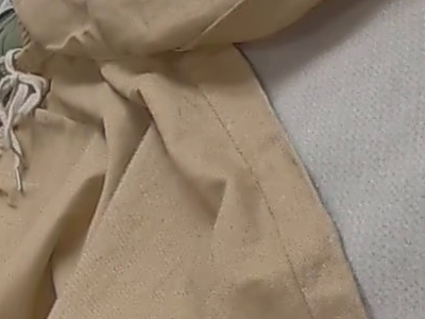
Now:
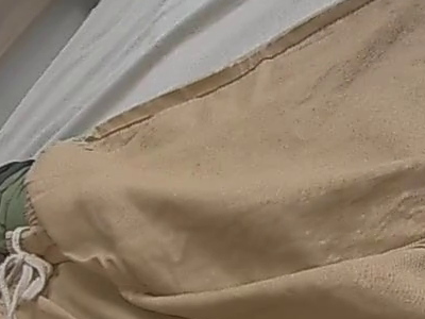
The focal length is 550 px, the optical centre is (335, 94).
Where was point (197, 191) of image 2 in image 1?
out of view
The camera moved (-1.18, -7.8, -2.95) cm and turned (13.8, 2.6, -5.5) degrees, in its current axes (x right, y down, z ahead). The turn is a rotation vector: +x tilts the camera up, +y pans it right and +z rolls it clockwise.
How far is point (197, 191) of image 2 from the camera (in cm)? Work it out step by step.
Match in image 1: out of view, so can't triangulate
Estimated depth: about 26.4 cm
